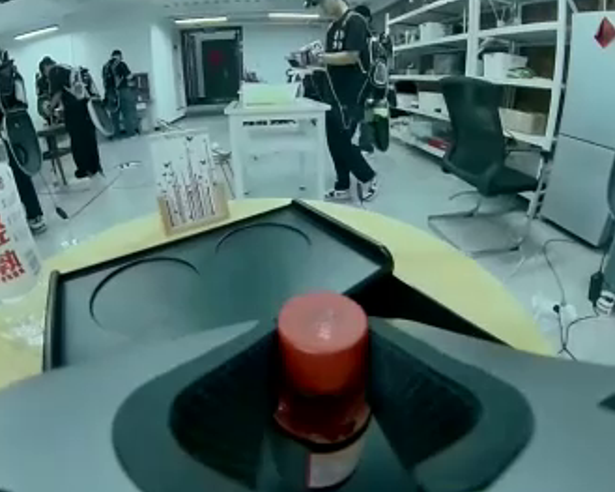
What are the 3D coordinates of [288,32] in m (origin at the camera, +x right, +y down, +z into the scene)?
(-0.384, -3.755, 4.111)

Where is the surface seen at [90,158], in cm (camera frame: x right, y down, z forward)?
(-240.6, -85.5, 259.8)

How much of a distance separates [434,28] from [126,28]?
500.7cm

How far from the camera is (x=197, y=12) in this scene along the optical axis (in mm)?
3910

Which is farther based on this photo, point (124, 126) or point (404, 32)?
point (124, 126)

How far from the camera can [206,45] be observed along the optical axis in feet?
13.669

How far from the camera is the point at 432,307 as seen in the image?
0.202m

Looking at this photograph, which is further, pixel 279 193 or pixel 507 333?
pixel 279 193

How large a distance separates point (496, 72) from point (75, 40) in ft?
21.144

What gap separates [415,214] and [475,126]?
2.816ft

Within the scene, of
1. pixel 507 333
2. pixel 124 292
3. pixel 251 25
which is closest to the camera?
pixel 124 292

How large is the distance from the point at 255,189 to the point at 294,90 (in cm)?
105.9

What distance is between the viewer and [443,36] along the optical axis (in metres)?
2.313

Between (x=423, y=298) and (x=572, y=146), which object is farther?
(x=572, y=146)

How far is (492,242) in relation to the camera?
5.378 ft

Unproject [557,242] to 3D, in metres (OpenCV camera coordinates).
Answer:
(1.692, 0.054, 1.545)

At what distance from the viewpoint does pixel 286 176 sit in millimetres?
2667

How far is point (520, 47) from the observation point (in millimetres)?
1932

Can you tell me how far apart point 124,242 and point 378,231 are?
36.7cm

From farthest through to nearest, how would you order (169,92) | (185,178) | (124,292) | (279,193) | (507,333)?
(169,92)
(279,193)
(185,178)
(507,333)
(124,292)

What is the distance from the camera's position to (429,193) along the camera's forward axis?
2.321 m

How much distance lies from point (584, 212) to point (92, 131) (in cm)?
447.6

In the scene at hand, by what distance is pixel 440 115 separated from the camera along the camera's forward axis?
8.996ft
